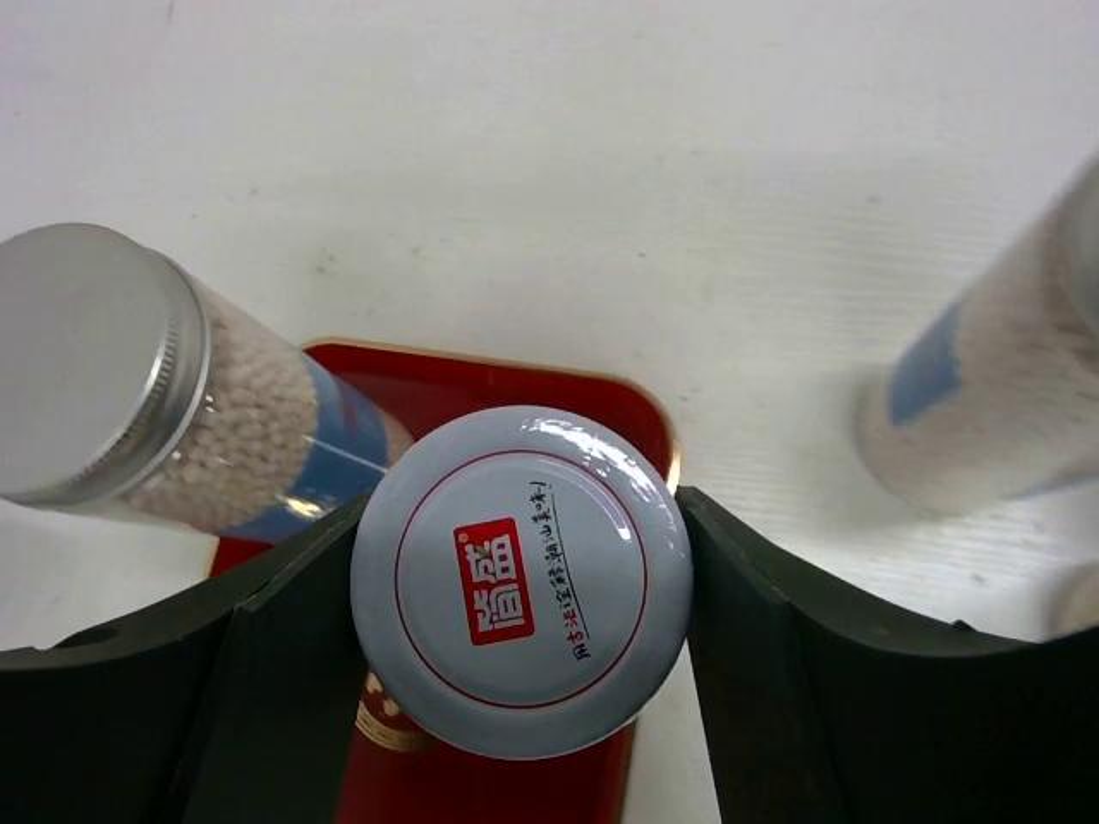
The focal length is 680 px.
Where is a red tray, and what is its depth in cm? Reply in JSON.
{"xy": [450, 381], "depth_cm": 27.2}
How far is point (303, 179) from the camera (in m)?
0.32
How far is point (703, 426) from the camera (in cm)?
26.0
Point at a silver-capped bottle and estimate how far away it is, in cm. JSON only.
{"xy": [93, 364], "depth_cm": 12.8}
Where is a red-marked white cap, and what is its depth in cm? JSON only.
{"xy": [521, 579], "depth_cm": 11.9}
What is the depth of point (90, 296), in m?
0.13
